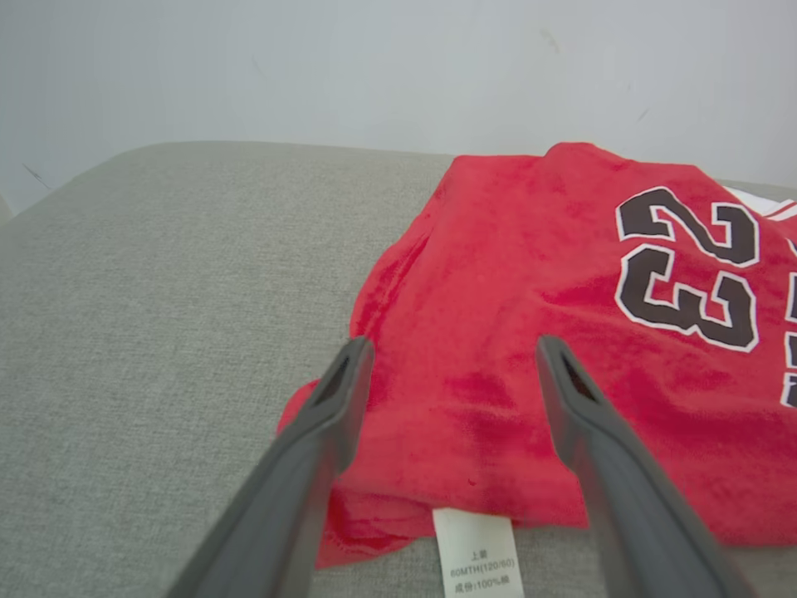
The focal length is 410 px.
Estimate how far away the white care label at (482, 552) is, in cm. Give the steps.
Real size ≈ 2.6 cm
Opposite edges: (439, 559), (516, 548)
Size in the image = √((516 − 439)² + (559 − 548)²) = 78 px
Distance from the camera = focal length × real size / size in the image = 410 × 2.6 / 78 = 13.7 cm
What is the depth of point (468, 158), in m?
0.31
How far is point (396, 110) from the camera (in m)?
0.66
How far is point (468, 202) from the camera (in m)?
0.27
